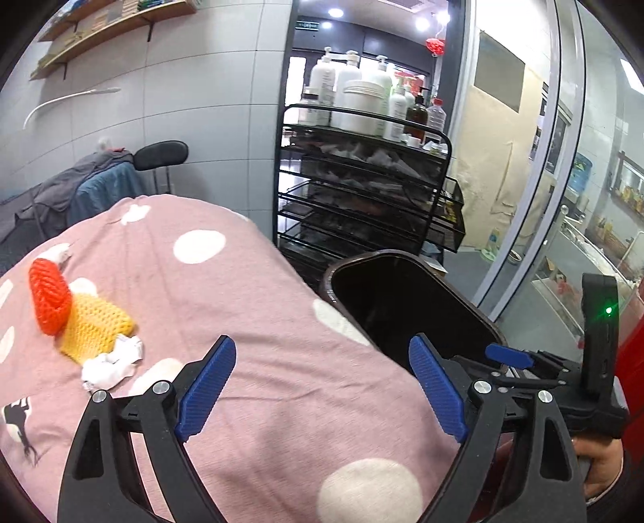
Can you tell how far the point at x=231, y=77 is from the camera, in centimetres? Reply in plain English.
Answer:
The point at x=231, y=77 is at a depth of 85.7 cm.
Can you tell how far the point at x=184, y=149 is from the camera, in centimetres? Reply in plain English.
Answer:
The point at x=184, y=149 is at a depth of 93.4 cm.
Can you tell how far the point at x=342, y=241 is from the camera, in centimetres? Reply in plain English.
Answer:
The point at x=342, y=241 is at a depth of 76.5 cm.
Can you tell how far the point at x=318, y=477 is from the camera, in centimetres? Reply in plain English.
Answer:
The point at x=318, y=477 is at a depth of 10.7 cm.
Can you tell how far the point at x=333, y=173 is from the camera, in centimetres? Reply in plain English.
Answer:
The point at x=333, y=173 is at a depth of 66.9 cm.
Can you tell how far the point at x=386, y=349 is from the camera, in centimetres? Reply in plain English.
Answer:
The point at x=386, y=349 is at a depth of 55.1 cm.
